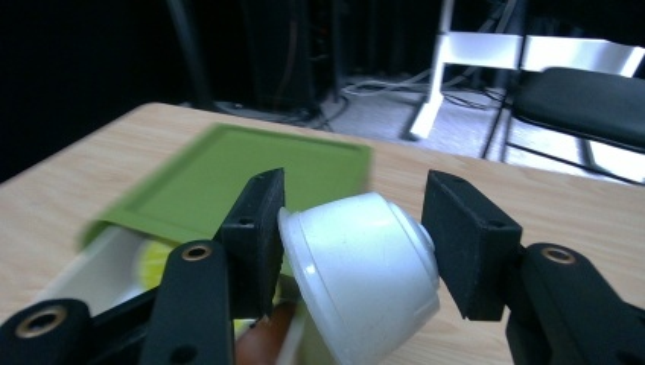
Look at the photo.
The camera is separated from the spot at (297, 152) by 24.8 cm.
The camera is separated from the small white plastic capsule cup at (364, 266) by 7.9 cm.
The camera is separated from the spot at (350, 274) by 7.8 cm.
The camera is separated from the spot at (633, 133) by 76.6 cm.
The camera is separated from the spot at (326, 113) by 180.4 cm.
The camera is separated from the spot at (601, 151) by 135.5 cm.
